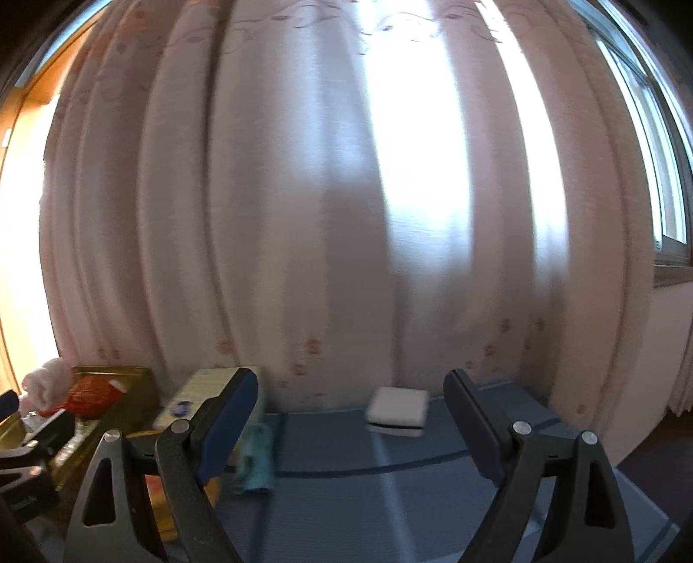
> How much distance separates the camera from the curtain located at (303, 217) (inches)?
Roughly 9.7 in.
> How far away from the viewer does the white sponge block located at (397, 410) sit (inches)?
Roughly 9.5 in.
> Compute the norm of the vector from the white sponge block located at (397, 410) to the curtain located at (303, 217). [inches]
Roughly 8.2 in.
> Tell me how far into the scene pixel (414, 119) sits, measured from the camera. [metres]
Roughly 0.247 m.
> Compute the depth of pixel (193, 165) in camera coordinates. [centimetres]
Roughly 23.8 cm.
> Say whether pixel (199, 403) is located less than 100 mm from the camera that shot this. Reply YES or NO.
NO.
